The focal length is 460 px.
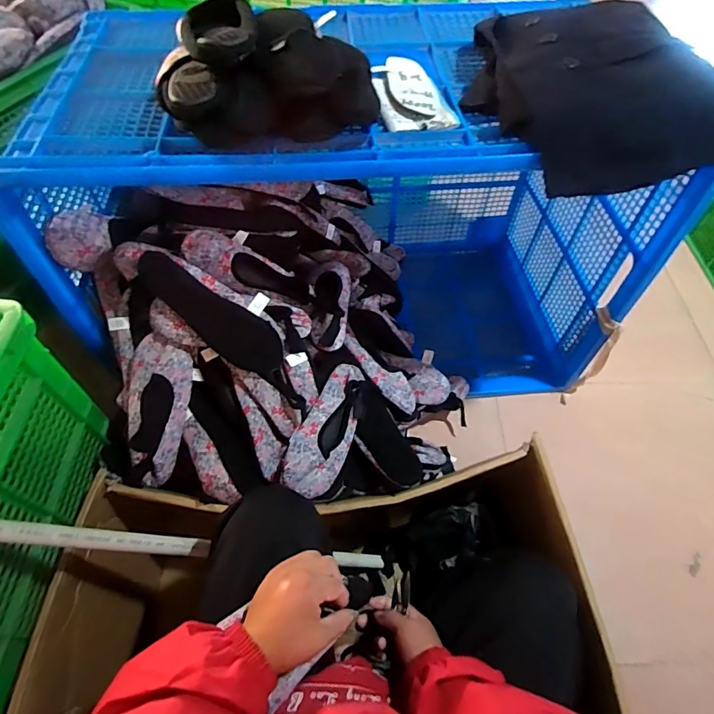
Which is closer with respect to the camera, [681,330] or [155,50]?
[155,50]

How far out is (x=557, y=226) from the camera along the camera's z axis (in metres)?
1.12

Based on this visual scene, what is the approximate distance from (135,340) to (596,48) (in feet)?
2.72

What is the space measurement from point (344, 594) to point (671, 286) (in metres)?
1.37

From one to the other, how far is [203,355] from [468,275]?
2.939 ft

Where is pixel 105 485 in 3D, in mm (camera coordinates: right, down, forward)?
(-391, 200, 720)

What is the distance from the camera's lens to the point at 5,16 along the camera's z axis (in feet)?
3.29

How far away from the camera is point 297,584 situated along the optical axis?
1.529ft

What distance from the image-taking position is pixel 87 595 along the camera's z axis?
0.71 metres

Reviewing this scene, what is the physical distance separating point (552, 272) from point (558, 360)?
0.23 m

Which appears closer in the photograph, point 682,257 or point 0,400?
point 0,400

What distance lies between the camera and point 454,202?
4.295 ft

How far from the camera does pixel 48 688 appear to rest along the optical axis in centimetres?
62.9

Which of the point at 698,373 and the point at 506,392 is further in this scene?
the point at 698,373

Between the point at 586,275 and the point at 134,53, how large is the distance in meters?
0.98

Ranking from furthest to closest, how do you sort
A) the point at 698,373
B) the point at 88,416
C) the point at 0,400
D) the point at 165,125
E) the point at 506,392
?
the point at 698,373
the point at 506,392
the point at 88,416
the point at 165,125
the point at 0,400

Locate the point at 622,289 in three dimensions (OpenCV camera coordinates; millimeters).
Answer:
(518, -131, 904)

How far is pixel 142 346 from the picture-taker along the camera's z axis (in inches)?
30.42

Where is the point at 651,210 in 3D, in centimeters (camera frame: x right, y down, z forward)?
(51.5, -25.6, 80.9)

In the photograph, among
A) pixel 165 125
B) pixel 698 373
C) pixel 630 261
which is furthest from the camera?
pixel 698 373

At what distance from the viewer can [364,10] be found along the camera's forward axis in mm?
910

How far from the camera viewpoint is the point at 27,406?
0.65 m

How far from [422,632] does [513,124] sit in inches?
26.14
